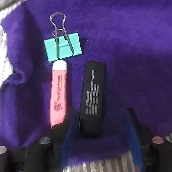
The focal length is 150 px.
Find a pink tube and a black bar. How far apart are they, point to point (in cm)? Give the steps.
Pink tube: pixel (59, 95), depth: about 14.3 cm
Black bar: pixel (92, 99), depth: about 14.6 cm
Offset in the image plane: about 3.4 cm
Depth offset = 14.6 - 14.3 = 0.3 cm
Straight-line distance = sqrt(offset in the image plane^2 + depth offset^2) = sqrt(3.4^2 + 0.3^2) = 3.4 cm
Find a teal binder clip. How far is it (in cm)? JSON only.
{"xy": [63, 47], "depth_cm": 17.1}
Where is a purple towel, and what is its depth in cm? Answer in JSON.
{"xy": [127, 21], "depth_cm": 22.4}
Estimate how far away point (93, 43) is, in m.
0.194
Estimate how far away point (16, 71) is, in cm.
12.5
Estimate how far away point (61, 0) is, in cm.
19.6
